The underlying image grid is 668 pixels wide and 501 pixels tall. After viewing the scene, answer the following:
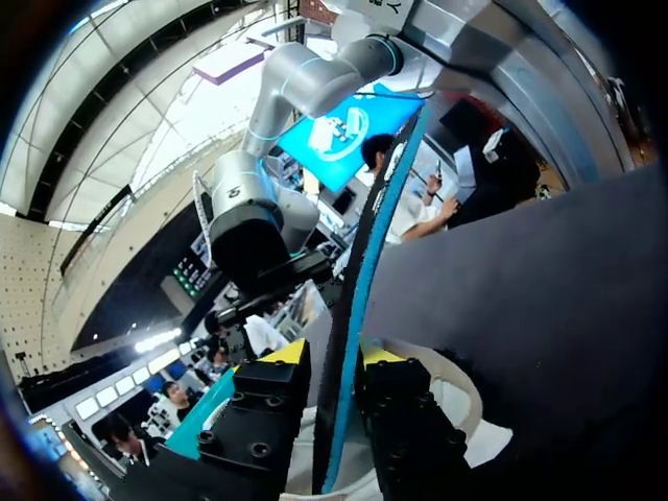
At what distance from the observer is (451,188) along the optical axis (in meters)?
1.55

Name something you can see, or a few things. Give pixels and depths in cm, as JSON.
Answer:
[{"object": "insole", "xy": [360, 283], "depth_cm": 8.4}]

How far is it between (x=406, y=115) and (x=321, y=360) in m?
1.64

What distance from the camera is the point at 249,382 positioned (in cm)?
7.2

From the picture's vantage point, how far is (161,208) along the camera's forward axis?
413.4cm

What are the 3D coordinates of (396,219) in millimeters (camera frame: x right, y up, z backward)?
(334, 187, -1108)

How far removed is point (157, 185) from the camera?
380.3 centimetres

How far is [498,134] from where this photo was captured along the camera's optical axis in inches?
52.02

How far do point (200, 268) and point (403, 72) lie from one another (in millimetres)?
5967

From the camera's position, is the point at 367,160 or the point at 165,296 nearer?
the point at 367,160

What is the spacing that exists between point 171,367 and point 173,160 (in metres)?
4.99

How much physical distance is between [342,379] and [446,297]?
0.916 ft

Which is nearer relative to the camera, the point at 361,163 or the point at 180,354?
the point at 361,163

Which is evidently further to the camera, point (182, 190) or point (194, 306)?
point (194, 306)

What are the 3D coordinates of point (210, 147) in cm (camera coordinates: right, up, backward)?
(-297.2, 263.8, -434.1)

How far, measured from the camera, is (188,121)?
3.36 m

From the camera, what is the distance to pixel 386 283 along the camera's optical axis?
58.8 centimetres

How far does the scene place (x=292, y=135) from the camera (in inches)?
60.13
